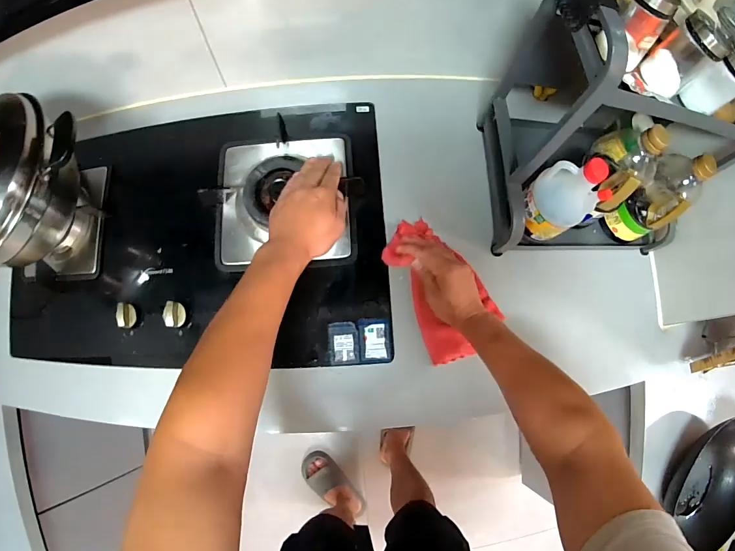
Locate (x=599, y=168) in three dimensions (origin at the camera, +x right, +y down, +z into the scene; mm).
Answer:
(280, -127, 412)

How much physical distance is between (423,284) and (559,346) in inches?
10.38

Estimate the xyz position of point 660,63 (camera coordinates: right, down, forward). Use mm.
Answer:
(315, -224, 298)

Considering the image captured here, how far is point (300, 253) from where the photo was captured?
439 millimetres

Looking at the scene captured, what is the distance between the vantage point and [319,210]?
0.47m

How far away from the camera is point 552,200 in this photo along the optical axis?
0.49m

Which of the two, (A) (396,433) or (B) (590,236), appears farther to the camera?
(A) (396,433)

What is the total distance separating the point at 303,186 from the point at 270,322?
0.655ft

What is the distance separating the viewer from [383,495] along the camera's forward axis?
1.21m

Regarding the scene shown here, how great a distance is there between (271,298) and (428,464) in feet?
3.86

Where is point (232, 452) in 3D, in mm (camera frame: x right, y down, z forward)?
(-109, 144, 288)

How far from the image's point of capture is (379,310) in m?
0.59

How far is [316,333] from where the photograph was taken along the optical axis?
1.899 ft

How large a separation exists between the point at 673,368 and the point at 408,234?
0.58 metres

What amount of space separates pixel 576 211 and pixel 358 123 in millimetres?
385

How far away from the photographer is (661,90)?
1.034ft

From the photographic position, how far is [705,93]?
28.7 centimetres

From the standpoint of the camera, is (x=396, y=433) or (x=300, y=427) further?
(x=396, y=433)

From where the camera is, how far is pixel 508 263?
0.62m

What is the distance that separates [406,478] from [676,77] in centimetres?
107.2
